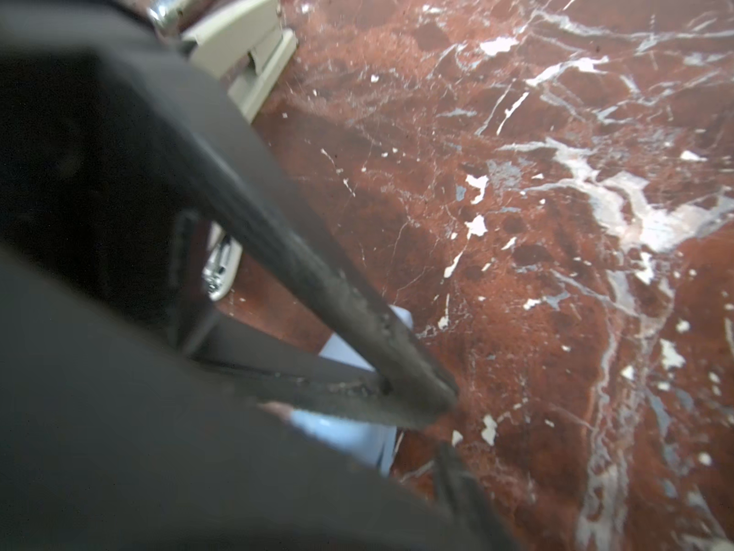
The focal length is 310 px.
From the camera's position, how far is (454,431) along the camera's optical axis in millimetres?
114

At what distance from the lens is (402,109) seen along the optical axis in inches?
7.44

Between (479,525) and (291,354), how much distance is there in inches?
2.05

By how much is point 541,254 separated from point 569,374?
0.047 m

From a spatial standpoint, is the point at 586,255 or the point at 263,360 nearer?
the point at 263,360

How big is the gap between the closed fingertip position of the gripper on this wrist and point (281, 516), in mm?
73

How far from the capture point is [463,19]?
21.1 centimetres

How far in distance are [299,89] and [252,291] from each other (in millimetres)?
146

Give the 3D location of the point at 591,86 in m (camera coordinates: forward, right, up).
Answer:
(0.163, 0.118, 0.093)

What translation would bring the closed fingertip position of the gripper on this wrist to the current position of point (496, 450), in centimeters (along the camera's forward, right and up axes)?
(1.4, 4.6, -0.7)

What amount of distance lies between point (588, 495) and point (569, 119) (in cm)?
15.6

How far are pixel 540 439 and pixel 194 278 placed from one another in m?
0.117

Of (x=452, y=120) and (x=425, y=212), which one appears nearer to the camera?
(x=425, y=212)

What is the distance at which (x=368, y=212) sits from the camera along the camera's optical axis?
0.164m

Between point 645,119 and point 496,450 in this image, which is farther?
point 645,119

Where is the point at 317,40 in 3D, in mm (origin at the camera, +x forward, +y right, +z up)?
(243, -38, 171)

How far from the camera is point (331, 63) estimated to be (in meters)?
0.227

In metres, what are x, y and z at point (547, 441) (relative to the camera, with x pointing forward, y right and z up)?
(0.106, 0.062, -0.054)

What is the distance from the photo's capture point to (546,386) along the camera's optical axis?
0.369ft

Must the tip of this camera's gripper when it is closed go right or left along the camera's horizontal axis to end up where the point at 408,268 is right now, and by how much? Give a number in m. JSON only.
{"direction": "right", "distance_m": 0.020}

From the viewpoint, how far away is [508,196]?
0.148 m

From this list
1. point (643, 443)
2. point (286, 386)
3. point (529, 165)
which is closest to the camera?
point (286, 386)

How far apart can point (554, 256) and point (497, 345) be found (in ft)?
0.147

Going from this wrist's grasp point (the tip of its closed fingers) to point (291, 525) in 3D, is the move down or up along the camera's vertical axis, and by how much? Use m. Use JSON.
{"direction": "up", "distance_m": 0.030}

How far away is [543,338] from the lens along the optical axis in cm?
11.9

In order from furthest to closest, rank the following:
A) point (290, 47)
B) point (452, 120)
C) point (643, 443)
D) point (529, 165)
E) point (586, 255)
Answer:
point (290, 47), point (452, 120), point (529, 165), point (586, 255), point (643, 443)

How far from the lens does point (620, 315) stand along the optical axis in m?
0.116
